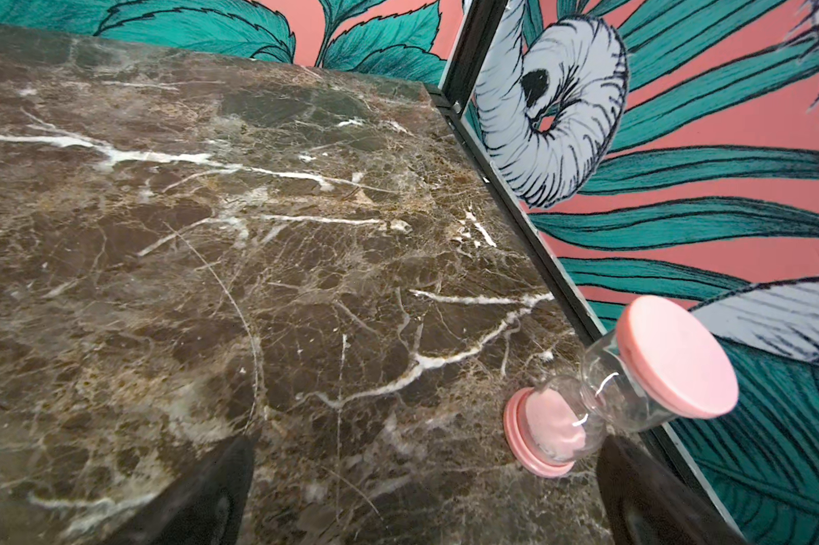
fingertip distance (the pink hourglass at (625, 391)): 3 inches.
